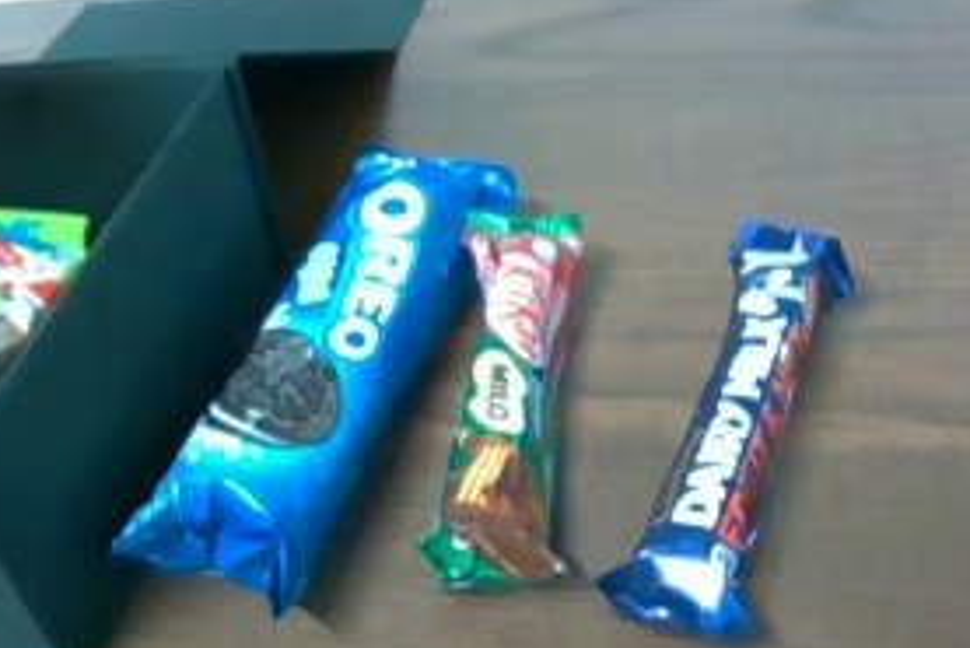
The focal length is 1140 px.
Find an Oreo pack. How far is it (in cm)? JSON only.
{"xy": [239, 513], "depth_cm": 27.3}
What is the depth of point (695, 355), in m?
0.34
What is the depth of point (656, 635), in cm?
26.9
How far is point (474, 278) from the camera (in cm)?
36.3
